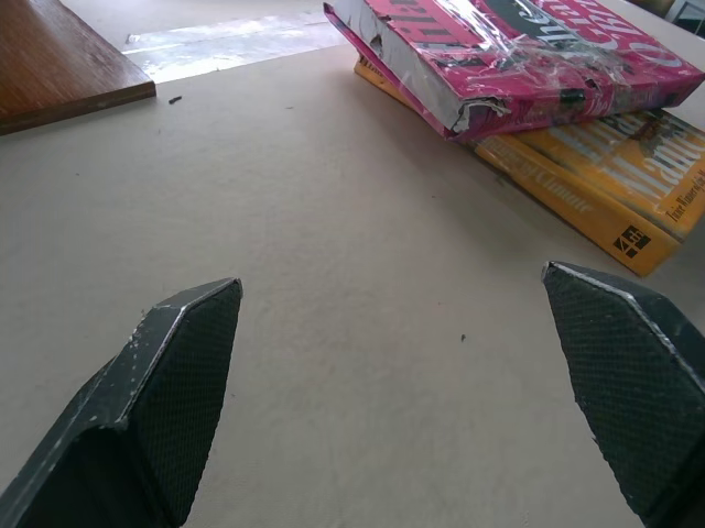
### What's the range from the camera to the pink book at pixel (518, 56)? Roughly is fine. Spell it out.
Twenty-four centimetres

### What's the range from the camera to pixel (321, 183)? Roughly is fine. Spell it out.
Twenty-one centimetres

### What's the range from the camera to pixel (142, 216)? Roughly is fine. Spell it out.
Seventeen centimetres

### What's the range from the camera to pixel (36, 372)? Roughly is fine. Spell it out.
Twelve centimetres

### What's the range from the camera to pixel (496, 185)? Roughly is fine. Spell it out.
Twenty-four centimetres

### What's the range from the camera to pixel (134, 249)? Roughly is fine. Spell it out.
Sixteen centimetres

